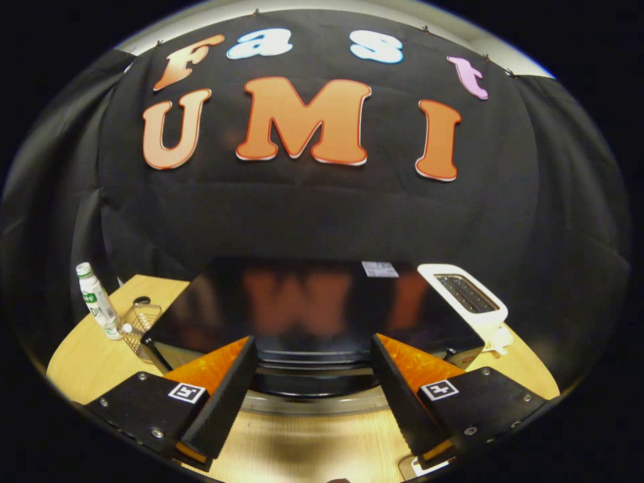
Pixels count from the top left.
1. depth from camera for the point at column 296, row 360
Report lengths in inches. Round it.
I'd say 5 inches.
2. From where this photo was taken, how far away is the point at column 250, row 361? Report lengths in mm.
That's 114 millimetres.
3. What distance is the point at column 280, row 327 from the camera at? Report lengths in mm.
It's about 164 millimetres away.
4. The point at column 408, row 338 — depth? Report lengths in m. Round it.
It's roughly 0.16 metres from the lens.
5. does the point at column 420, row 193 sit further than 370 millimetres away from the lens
Yes.
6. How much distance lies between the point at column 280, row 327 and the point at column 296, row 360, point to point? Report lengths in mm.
roughly 39 millimetres
